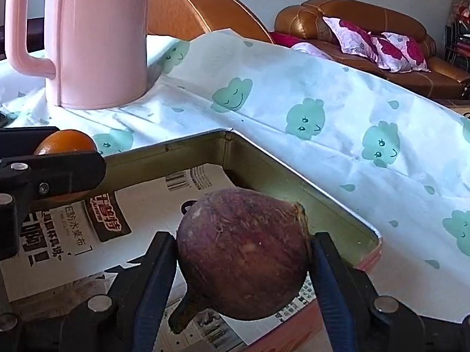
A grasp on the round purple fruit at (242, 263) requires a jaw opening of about 44 mm.
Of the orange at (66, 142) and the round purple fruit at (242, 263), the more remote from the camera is the orange.
